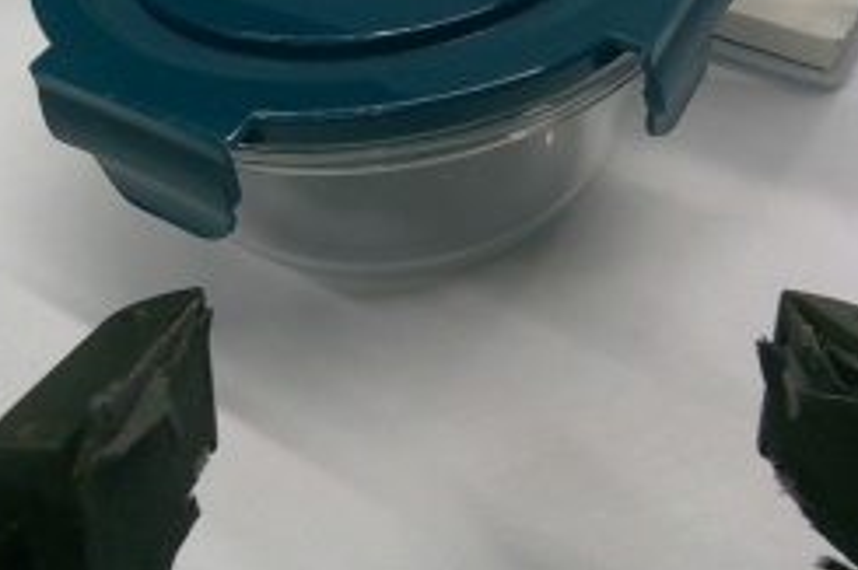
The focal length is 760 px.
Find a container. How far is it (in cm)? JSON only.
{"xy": [348, 57], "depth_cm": 14.0}
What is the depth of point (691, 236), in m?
0.19
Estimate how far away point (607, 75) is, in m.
0.14
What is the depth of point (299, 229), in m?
0.18
